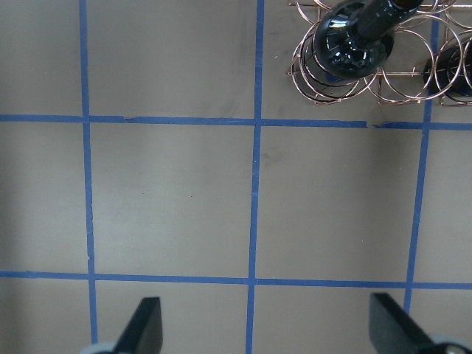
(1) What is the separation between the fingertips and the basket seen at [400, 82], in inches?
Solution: ~16.5 in
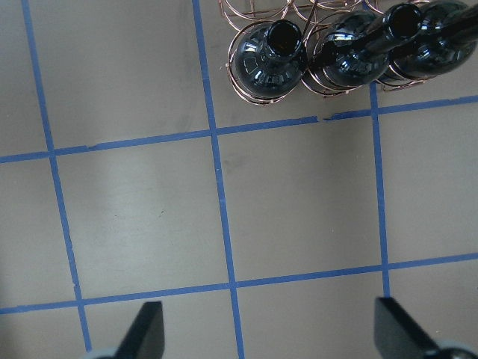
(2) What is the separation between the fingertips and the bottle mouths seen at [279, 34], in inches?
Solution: ~8.7 in
